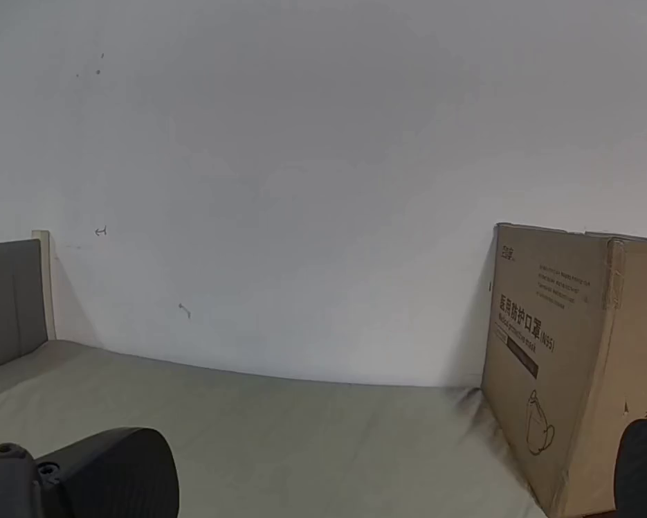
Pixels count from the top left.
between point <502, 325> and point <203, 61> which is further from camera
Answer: point <203, 61>
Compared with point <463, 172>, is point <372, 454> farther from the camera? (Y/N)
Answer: N
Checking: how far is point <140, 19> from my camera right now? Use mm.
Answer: 1116 mm
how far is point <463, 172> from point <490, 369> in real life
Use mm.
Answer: 569 mm
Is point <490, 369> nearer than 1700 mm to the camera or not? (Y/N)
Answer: Y
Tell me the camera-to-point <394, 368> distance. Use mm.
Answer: 1133 mm
